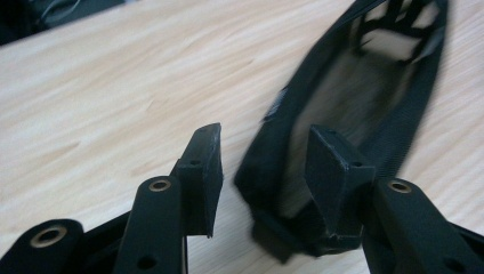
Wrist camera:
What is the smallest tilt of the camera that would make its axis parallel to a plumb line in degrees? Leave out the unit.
32

